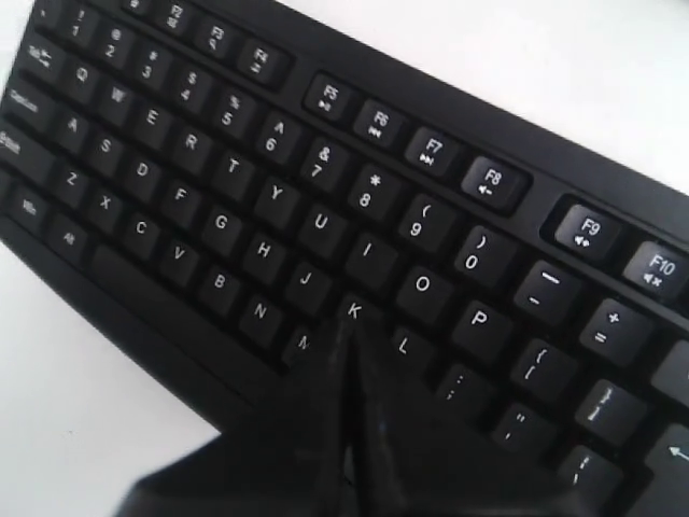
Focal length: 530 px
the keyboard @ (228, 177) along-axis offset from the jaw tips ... 7.9 cm
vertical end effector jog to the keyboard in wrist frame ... 2.9 cm up
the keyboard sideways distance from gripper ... 4.0 cm left
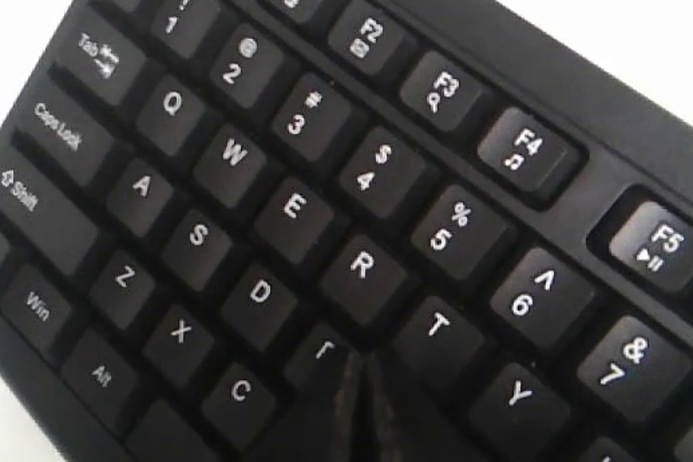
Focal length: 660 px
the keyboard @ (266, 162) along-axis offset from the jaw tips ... 3.6 cm
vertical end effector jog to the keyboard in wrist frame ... 4.1 cm up
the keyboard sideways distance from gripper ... 1.9 cm left
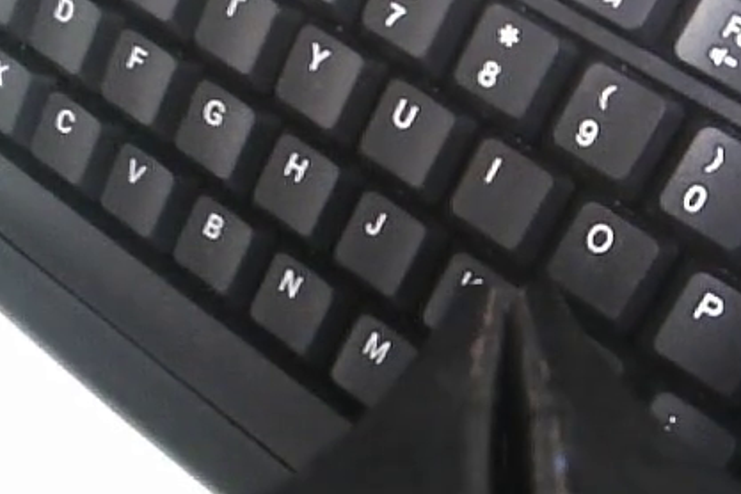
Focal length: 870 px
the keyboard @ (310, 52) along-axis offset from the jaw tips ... 4.7 cm
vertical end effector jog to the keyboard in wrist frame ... 3.6 cm up
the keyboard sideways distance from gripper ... 3.3 cm left
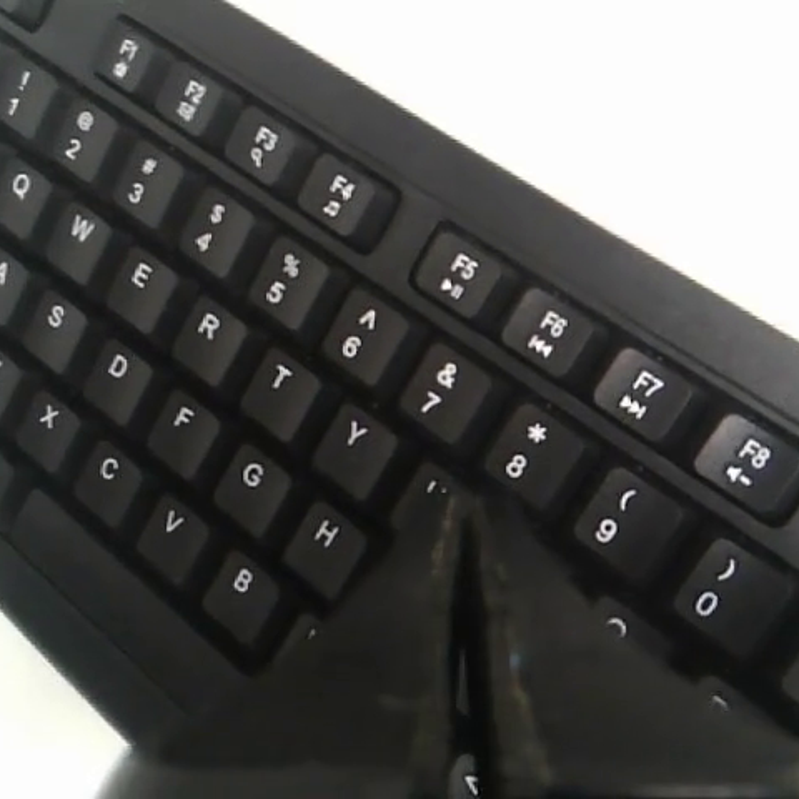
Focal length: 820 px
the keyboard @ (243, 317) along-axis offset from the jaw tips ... 5.7 cm
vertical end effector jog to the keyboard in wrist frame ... 2.5 cm up
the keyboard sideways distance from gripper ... 4.3 cm left
